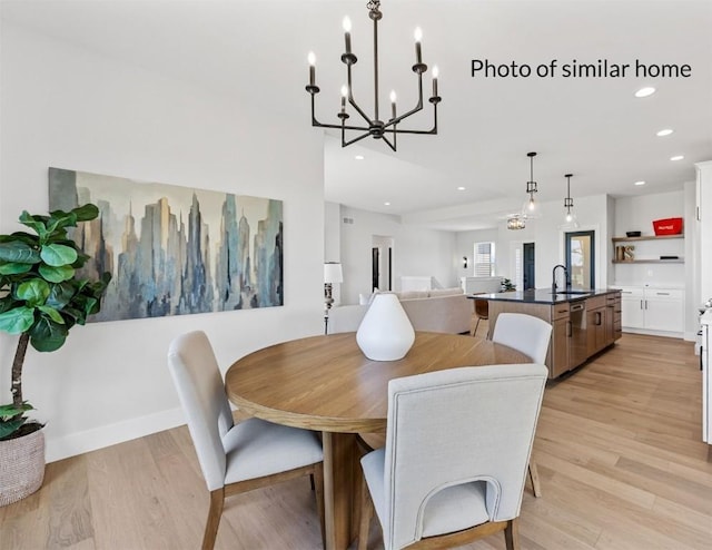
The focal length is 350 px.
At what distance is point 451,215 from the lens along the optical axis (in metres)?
8.51

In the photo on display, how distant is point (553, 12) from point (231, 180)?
2337 millimetres

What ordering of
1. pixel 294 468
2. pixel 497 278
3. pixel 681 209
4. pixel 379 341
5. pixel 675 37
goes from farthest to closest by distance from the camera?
pixel 497 278, pixel 681 209, pixel 675 37, pixel 379 341, pixel 294 468

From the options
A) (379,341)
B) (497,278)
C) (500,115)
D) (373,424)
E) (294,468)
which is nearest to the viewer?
(373,424)

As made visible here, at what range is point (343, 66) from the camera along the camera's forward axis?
7.66 ft

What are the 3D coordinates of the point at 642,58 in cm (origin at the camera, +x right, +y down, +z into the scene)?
(183, -138, 222)

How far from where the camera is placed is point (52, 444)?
6.86 ft

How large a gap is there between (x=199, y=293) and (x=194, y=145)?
111 cm

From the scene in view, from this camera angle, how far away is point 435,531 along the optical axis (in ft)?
3.48

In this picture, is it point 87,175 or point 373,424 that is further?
point 87,175

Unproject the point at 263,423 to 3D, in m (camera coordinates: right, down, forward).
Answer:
(-0.42, 0.68, 1.59)

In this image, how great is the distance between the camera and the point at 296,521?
1.63m

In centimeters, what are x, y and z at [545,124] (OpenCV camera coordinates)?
(176, -140, 322)

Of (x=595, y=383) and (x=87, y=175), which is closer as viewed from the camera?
(x=87, y=175)

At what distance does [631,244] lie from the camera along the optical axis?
6.38 metres

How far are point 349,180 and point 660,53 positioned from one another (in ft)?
13.8

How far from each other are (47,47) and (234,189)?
51.5 inches

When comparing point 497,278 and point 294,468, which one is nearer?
point 294,468

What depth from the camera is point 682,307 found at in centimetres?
550

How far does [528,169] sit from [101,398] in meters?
5.25

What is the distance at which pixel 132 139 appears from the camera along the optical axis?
235 cm

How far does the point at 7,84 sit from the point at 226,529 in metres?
2.64

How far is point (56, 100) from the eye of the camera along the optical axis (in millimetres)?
2094
